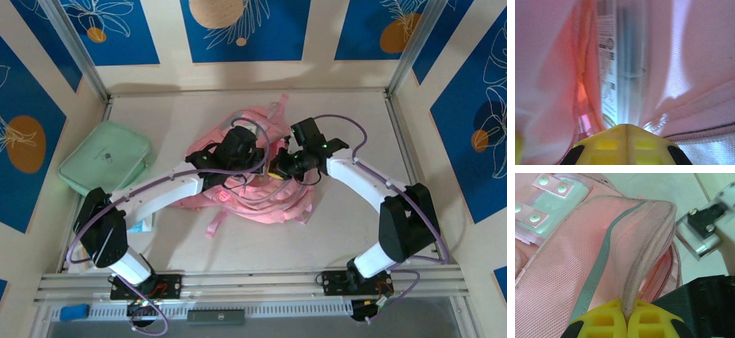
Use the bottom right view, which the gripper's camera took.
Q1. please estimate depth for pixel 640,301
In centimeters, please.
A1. The depth is 8.4 cm.

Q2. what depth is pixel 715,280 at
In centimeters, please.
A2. About 9.9 cm.

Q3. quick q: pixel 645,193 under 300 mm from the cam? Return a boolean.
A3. False

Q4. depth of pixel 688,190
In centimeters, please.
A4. Estimated at 48.9 cm.

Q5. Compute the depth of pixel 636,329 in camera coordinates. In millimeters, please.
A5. Looks like 57 mm.

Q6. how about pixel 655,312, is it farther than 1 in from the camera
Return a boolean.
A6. True

